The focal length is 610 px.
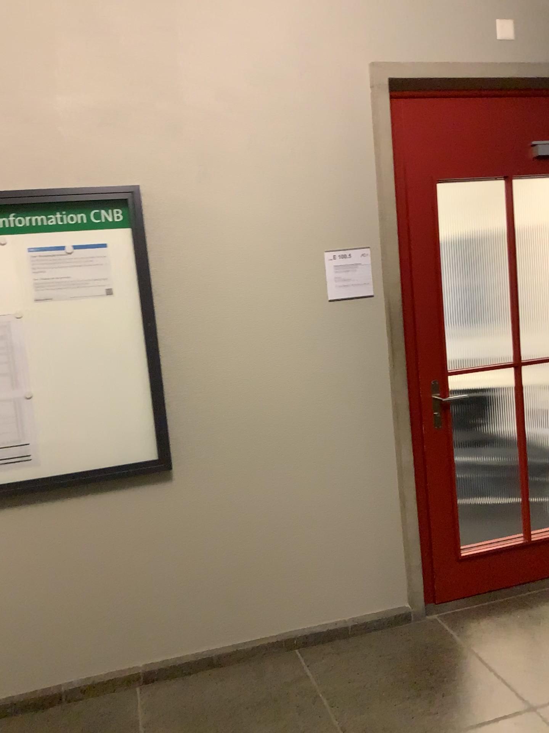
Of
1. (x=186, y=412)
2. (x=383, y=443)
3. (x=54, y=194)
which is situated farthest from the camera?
(x=383, y=443)

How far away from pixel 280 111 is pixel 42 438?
1.62 metres

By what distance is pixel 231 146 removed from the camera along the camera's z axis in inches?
96.9

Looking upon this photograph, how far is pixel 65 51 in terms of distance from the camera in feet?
7.46

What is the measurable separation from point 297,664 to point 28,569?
1.14 meters

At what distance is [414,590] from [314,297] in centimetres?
141

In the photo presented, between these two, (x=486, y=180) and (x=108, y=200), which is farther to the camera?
(x=486, y=180)

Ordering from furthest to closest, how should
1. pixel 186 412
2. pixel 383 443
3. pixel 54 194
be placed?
pixel 383 443 > pixel 186 412 > pixel 54 194

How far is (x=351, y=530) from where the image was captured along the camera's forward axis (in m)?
2.71

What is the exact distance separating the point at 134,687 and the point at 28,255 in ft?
5.74

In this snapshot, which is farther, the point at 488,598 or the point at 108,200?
the point at 488,598

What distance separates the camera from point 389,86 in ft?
8.71

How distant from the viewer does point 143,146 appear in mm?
2373

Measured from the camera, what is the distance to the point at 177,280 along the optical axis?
2.45m

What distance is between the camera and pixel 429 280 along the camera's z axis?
2.80 m

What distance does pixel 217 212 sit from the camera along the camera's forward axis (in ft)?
8.09

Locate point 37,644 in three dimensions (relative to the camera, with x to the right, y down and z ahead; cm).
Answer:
(-93, 113, 240)

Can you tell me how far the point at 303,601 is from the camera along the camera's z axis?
2680 millimetres

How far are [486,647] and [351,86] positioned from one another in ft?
7.89

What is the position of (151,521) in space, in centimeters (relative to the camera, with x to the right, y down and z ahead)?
(-50, 66, 248)

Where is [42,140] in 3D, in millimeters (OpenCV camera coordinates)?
(-865, -818, 2281)

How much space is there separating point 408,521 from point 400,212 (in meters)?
1.39
